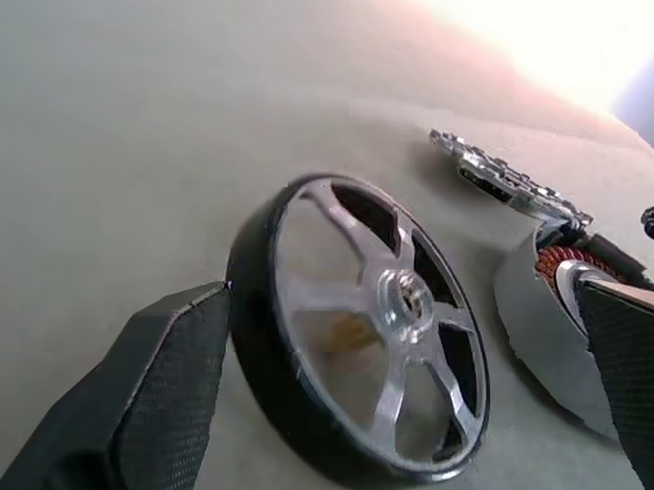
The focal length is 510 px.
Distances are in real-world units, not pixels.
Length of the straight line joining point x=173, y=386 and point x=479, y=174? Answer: approx. 7.5 inches
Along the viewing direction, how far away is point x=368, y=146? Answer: approx. 9.5 inches
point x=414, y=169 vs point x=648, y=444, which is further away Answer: point x=414, y=169
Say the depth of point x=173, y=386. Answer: approx. 2.9 inches
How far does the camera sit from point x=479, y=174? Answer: approx. 9.1 inches
